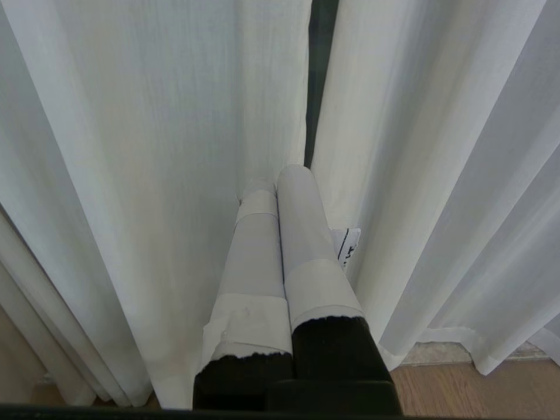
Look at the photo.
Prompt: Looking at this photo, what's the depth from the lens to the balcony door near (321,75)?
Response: roughly 38.3 cm

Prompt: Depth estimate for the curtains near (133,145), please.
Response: roughly 40.6 cm

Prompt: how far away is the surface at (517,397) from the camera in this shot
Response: roughly 87.4 cm

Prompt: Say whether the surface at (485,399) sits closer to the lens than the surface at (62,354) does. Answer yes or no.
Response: no

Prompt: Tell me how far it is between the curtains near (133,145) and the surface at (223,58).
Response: roughly 13.7 cm

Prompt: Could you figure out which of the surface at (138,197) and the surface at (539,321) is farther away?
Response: the surface at (539,321)

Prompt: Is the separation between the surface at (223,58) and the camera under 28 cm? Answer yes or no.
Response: no

